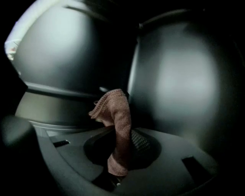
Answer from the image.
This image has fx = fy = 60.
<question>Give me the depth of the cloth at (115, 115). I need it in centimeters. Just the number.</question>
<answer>10</answer>
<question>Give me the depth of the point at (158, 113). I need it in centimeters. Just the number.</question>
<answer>10</answer>
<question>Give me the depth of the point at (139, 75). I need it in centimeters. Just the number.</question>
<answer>15</answer>
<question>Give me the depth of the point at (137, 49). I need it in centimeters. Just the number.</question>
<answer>16</answer>
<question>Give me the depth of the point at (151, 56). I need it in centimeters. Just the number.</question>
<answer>12</answer>
